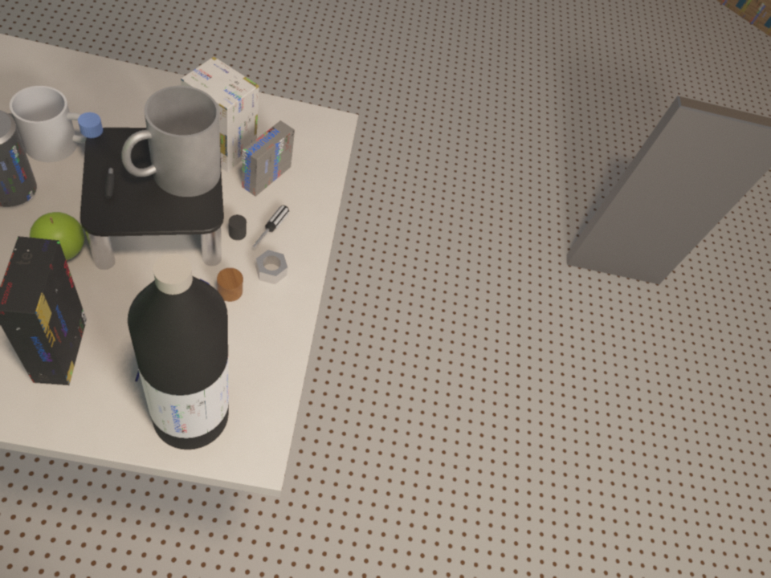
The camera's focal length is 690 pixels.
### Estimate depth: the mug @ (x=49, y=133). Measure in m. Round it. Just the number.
0.94

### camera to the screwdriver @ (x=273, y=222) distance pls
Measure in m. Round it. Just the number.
0.98

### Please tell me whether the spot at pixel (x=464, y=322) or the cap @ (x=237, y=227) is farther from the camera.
spot at pixel (x=464, y=322)

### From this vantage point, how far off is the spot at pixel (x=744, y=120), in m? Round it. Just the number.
1.74

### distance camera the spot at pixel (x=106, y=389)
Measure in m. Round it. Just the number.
0.82

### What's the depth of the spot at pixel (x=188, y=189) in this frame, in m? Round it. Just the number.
0.87

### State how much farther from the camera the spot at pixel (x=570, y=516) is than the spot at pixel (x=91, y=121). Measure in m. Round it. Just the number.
0.94

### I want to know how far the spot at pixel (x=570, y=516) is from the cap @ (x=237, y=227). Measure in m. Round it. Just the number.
1.32

